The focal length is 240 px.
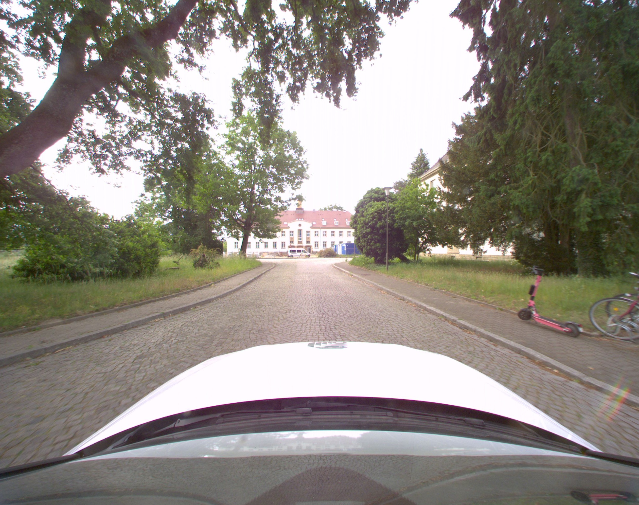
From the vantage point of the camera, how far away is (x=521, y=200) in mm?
8463

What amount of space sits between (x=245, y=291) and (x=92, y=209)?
603 cm

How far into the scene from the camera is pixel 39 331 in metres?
4.73

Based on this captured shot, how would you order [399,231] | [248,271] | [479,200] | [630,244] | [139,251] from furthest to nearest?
1. [399,231]
2. [248,271]
3. [139,251]
4. [479,200]
5. [630,244]

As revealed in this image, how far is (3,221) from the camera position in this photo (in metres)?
7.67

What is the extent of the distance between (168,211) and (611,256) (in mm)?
42176

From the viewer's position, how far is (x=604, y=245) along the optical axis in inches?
313

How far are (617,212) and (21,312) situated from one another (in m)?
16.7

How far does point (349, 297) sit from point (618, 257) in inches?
348

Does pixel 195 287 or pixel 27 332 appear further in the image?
pixel 195 287

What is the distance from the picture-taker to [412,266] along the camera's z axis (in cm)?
1419

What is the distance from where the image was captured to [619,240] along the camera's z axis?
24.9 feet

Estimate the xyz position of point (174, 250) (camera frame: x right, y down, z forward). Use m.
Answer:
(-19.03, -0.11, 30.48)

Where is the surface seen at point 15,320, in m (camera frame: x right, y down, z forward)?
(-6.44, 1.43, 4.99)

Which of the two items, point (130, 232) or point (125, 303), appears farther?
point (130, 232)

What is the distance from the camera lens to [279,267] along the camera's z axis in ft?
80.7

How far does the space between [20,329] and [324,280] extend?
990 centimetres

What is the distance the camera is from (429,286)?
9698mm

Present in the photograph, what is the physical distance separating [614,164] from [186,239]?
36.0 meters

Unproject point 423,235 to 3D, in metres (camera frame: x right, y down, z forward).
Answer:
(8.44, -1.30, 20.29)

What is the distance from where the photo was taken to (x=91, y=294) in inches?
308

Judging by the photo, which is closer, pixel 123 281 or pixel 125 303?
pixel 125 303

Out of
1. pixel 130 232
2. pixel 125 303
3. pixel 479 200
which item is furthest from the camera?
pixel 130 232
